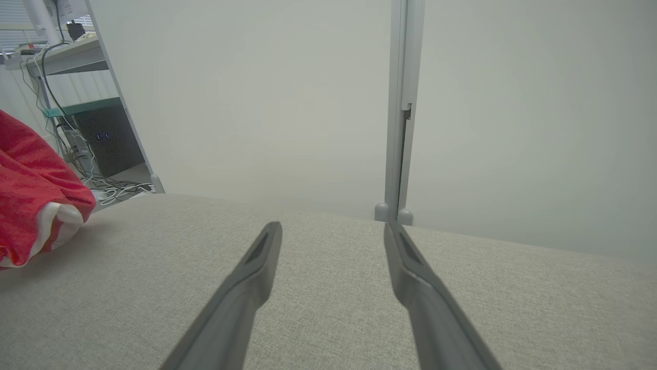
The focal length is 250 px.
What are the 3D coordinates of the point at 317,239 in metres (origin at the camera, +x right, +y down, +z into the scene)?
(-0.015, 0.048, 0.357)

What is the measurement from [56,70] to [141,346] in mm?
1788

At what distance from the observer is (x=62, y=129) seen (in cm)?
162.5

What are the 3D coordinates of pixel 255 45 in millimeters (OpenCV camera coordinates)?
(-185, -404, 637)

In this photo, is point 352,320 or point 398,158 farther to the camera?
point 398,158

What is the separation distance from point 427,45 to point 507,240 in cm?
46.7

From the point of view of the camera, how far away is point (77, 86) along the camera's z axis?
7.920 feet

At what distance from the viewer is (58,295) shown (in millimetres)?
286

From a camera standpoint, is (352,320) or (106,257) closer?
(352,320)

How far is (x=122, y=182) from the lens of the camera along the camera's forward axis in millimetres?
1702

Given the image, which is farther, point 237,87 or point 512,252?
point 237,87

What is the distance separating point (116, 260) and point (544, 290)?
521 mm

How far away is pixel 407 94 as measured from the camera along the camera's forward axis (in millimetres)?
546

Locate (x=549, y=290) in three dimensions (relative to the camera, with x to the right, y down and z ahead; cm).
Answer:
(22.9, 8.8, 25.5)

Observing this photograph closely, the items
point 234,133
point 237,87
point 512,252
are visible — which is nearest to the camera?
point 512,252

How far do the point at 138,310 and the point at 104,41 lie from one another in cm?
102.8

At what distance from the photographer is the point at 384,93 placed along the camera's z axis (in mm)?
571

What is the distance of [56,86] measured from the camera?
7.241ft

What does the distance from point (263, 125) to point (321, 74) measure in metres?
0.233

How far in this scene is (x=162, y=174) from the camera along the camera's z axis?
41.05 inches

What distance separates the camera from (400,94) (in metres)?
0.561

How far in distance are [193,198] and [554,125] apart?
2.380 ft

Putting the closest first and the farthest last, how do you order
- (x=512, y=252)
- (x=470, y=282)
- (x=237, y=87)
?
(x=470, y=282)
(x=512, y=252)
(x=237, y=87)
